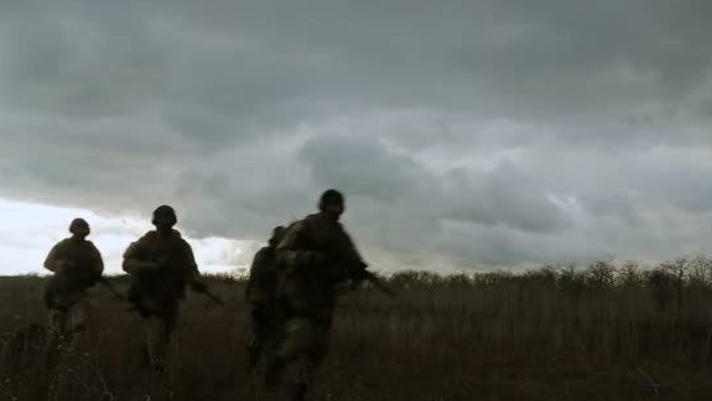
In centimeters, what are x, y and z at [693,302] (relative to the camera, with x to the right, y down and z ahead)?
(700, 211, 1468)

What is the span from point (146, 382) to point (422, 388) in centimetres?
382

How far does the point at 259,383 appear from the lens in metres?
6.66

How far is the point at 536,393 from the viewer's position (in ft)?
30.3

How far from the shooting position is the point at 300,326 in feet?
23.0

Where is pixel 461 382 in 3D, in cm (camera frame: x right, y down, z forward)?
(145, 250, 968)

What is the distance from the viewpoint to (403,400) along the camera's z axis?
805 cm

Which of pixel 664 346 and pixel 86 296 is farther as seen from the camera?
pixel 664 346

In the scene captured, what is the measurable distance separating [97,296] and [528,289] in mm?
13506

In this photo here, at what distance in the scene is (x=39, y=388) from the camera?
5.56 m

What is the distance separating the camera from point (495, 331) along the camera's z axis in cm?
1345

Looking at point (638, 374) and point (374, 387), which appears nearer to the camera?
point (374, 387)

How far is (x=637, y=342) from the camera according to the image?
12842 mm

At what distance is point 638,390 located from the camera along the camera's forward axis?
988 centimetres

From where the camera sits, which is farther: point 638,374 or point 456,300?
point 456,300

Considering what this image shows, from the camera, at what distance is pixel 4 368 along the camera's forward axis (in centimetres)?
591

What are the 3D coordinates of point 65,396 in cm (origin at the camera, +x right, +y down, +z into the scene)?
(-215, 145, 517)

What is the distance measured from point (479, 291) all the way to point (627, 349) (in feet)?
16.8

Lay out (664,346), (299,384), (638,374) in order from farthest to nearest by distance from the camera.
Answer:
(664,346) > (638,374) > (299,384)

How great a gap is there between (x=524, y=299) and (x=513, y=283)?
2.16m

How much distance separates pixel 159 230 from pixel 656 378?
774 centimetres

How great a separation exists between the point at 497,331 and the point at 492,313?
2024 millimetres

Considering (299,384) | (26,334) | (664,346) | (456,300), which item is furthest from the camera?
(456,300)
